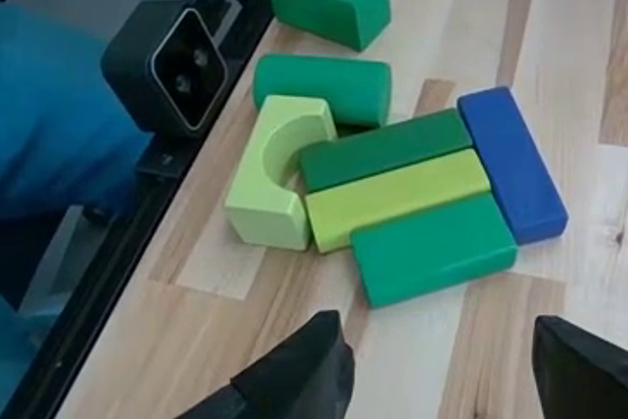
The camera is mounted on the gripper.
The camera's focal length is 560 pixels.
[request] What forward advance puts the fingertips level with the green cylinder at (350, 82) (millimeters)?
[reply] The green cylinder at (350, 82) is 166 mm ahead.
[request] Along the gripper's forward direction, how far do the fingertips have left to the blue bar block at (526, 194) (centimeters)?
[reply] Looks like 12 cm.
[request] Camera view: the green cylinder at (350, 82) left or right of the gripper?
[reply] Left, judging by the image.
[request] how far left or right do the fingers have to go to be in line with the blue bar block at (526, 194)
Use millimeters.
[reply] Approximately 44 mm right.
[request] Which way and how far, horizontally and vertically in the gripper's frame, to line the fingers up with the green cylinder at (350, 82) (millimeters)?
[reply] The gripper should go 29 mm left and 34 mm up.
